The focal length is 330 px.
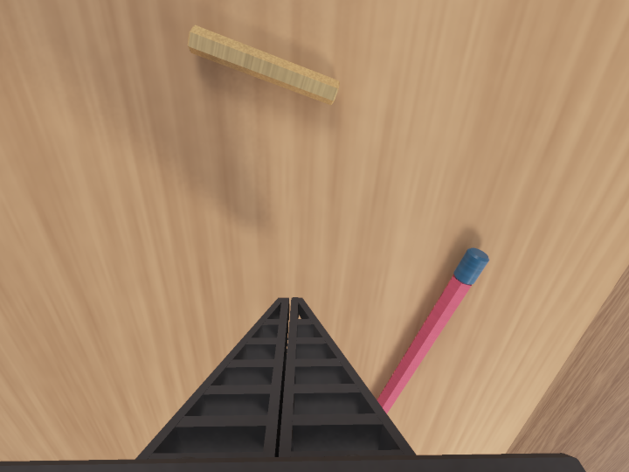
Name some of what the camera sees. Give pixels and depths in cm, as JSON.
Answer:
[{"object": "pencil", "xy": [434, 323], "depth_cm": 16.2}]

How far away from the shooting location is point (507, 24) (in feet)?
0.350

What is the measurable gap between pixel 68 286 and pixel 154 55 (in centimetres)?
12.1

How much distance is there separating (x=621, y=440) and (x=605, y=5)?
260.5 cm

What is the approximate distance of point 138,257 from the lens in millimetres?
154

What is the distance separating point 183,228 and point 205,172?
0.097 feet

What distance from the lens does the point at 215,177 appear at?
0.134 meters

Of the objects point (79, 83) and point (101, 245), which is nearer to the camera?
point (79, 83)

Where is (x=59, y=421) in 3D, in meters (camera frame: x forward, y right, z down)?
(0.224, -0.172, 0.125)

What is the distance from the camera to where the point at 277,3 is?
0.104m

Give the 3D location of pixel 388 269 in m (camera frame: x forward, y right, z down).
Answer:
(0.156, 0.035, 0.016)

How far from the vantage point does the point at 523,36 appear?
0.355 ft

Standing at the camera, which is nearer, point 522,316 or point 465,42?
point 465,42

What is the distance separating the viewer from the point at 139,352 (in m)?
0.188

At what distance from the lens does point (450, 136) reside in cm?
12.5

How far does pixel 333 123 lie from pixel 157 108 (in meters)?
0.064

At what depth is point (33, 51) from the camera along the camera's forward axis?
112 mm
